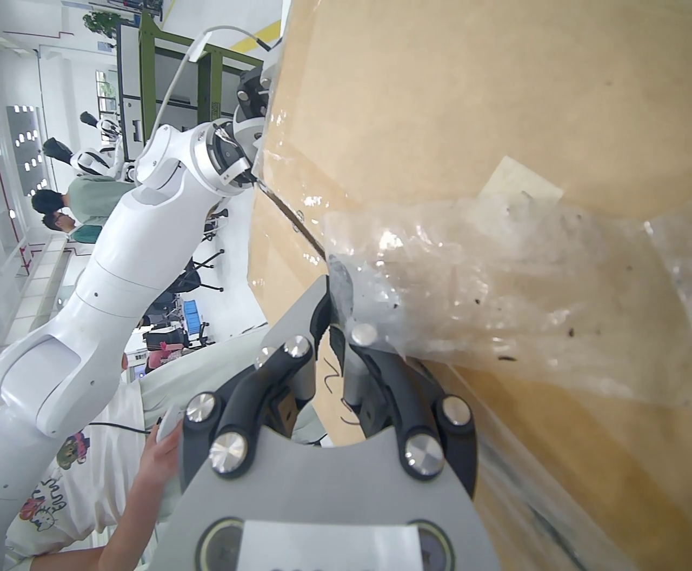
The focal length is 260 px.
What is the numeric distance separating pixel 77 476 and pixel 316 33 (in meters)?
0.786

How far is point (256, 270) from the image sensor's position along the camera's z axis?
0.238 meters

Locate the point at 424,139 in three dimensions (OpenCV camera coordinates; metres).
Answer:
(0.029, -0.047, 0.085)

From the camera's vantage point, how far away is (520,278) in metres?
0.070

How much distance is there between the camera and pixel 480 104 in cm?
6.9

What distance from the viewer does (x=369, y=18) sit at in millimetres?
91

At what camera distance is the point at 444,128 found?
0.079m

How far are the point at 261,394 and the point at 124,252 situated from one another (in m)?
0.280

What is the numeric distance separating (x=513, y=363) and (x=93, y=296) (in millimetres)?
366

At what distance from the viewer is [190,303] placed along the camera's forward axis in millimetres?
4234

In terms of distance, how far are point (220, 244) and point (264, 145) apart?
10.530 feet

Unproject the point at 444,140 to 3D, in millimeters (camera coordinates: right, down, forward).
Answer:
(34, -44, 80)

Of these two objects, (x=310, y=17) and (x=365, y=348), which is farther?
(x=310, y=17)

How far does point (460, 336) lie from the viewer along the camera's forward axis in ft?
0.268

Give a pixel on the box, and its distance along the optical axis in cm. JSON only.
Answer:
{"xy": [432, 81], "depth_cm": 7.8}

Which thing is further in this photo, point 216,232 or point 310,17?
point 216,232

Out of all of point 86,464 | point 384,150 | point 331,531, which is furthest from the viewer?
point 86,464

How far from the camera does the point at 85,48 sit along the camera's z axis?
379.8 cm
